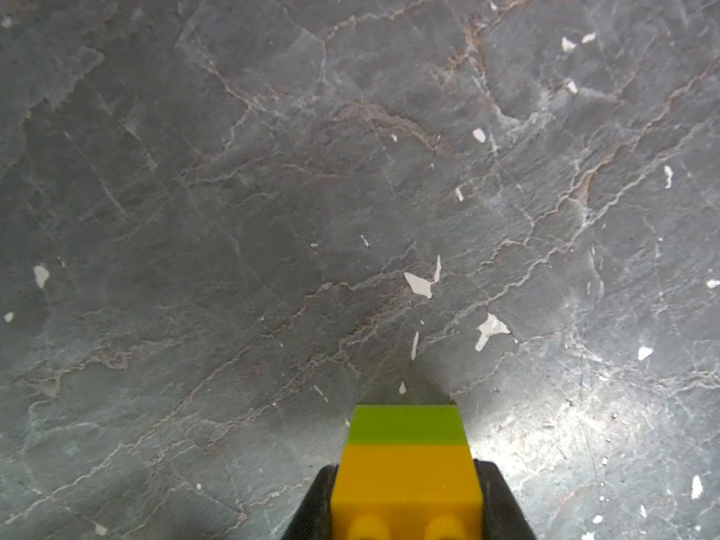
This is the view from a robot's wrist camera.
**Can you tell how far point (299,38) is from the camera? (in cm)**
9.9 centimeters

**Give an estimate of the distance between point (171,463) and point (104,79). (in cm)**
10.1 centimeters

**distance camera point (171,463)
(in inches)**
4.7 inches

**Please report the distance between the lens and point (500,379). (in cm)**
10.4 centimeters

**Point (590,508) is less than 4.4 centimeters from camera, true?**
no

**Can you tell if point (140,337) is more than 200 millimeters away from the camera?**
no

